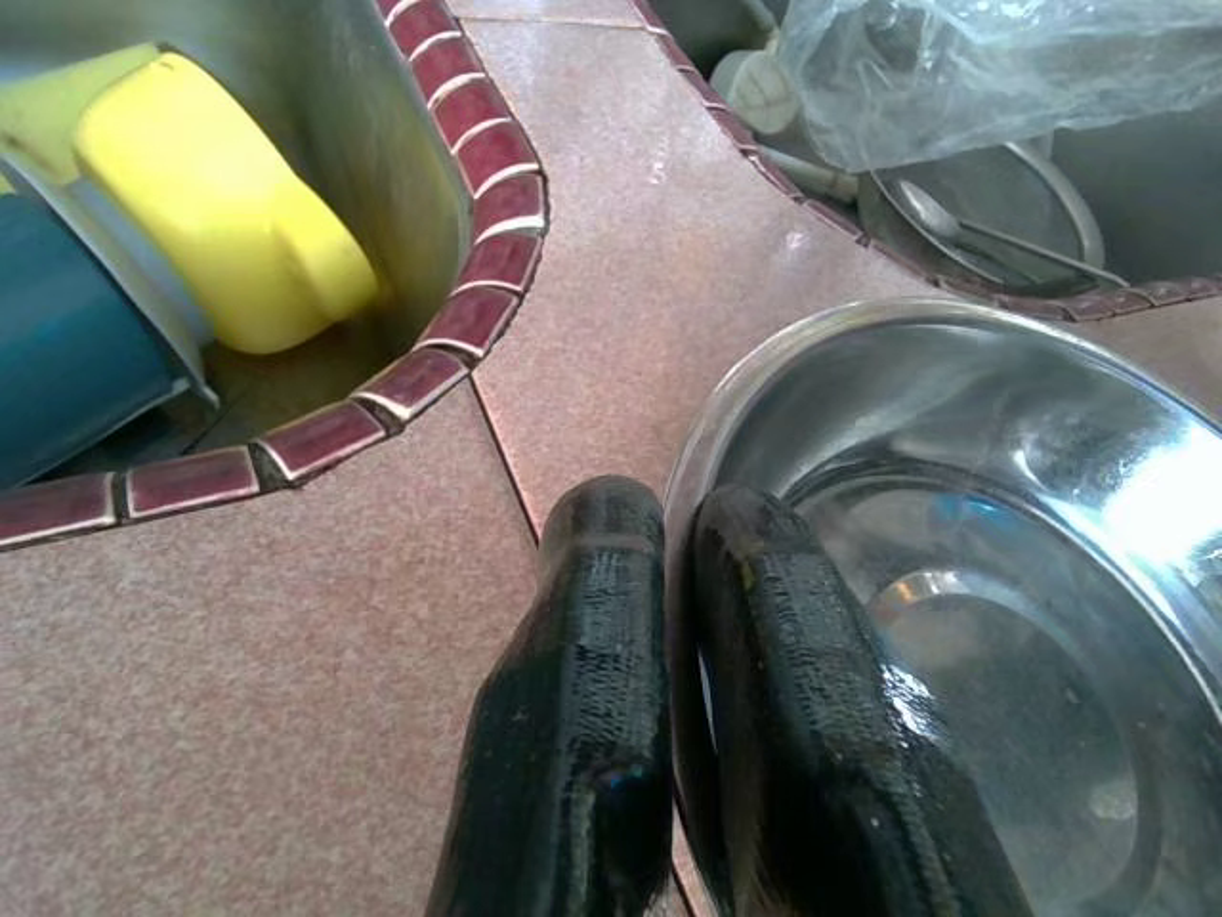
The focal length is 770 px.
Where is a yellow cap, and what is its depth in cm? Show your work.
Position in the image: (270, 262)
Edges: (166, 254), (283, 158)
Span in pixels = √((283 − 166)² + (254 − 158)²) = 151 px
Real span ≈ 4.9 cm
Depth = focal length × real span ÷ span in pixels = 770 × 4.9 ÷ 151 = 25.0 cm
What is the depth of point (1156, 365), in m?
0.21
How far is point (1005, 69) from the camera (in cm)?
40.6
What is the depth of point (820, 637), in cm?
6.4
